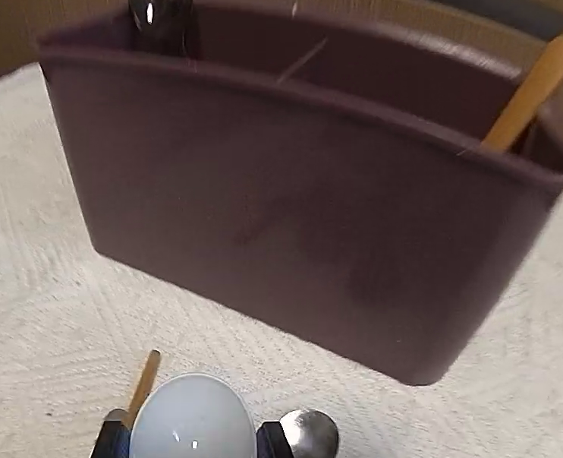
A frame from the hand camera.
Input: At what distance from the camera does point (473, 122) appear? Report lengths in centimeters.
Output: It's roughly 17.6 cm from the lens.
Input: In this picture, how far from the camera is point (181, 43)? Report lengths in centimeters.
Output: About 19.6 cm.
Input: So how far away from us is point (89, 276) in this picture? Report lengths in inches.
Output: Maybe 8.0 in.
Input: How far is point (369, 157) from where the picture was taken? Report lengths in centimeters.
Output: Estimated at 12.5 cm.
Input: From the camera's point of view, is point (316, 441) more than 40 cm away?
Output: no
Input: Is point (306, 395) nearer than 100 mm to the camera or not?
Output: no
